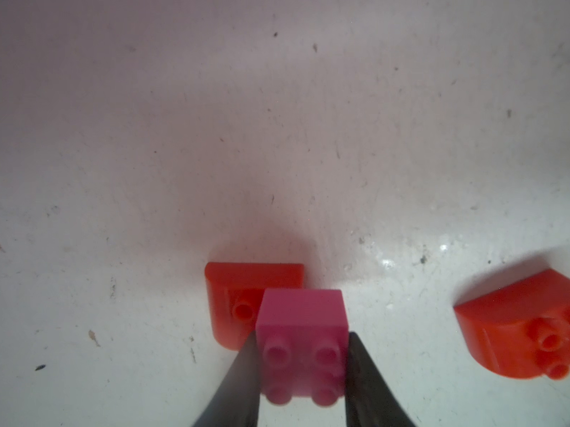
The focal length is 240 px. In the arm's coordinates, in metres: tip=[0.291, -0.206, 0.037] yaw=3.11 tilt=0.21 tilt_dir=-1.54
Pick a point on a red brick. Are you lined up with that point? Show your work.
Red brick: at (229, 296)
Where the gripper would land: (298, 345)
Error right in the picture ≈ -0.030 m
Error up in the picture ≈ 0.013 m
Picture right, in the arm's axes = (cos(yaw), sin(yaw)) = (cos(3.11), sin(3.11)) = (-1.000, 0.032)
Picture up, in the arm's axes = (-sin(yaw), cos(yaw)) = (-0.032, -1.000)
Move = error right × picture right + error up × picture up = -0.030 × (-1.000, 0.032) + 0.013 × (-0.032, -1.000) = (0.030, -0.014) m
Goal = tip + move = (0.291, -0.206) + (0.030, -0.014) = (0.321, -0.220) m
Distance to move = √(0.030² + (-0.014)²) = 0.033 m
Lined up (within 0.02 m)? 0.033 ≥ 0.02, so no
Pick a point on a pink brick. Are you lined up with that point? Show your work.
Pink brick: at (302, 314)
Where the gripper would land: (298, 345)
Error right in the picture ≈ 0.001 m
Error up in the picture ≈ 0.020 m
Picture right, in the arm's axes = (cos(yaw), sin(yaw)) = (cos(3.11), sin(3.11)) = (-1.000, 0.032)
Picture up, in the arm's axes = (-sin(yaw), cos(yaw)) = (-0.032, -1.000)
Move = error right × picture right + error up × picture up = 0.001 × (-1.000, 0.032) + 0.020 × (-0.032, -1.000) = (-0.002, -0.020) m
Goal = tip + move = (0.291, -0.206) + (-0.002, -0.020) = (0.289, -0.226) m
Distance to move = √((-0.002)² + (-0.020)²) = 0.02010 m
Lined up (within 0.02 m)? 0.02010 ≥ 0.02, so no
